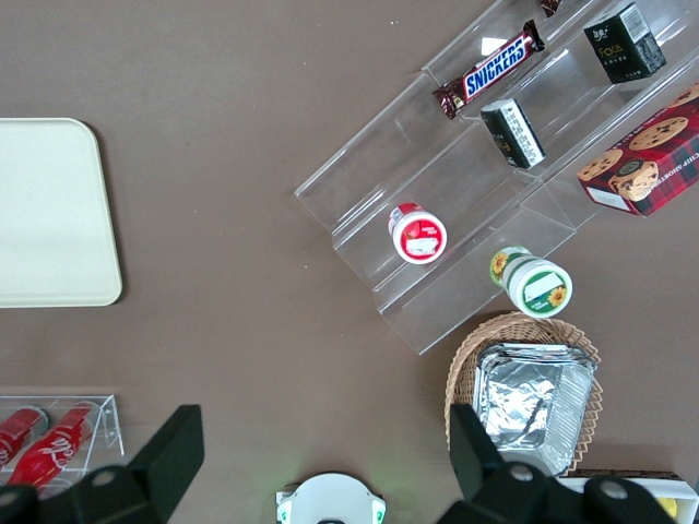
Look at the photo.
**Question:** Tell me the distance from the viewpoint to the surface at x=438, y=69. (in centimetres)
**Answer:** 53.7 centimetres

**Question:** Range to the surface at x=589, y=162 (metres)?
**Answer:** 0.517 metres

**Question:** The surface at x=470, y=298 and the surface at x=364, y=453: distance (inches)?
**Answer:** 13.4 inches

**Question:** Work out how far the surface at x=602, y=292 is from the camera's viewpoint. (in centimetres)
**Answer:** 64.1 centimetres

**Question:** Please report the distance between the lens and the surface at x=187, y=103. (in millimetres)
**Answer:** 545 millimetres

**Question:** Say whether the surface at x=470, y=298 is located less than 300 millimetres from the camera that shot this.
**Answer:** nope

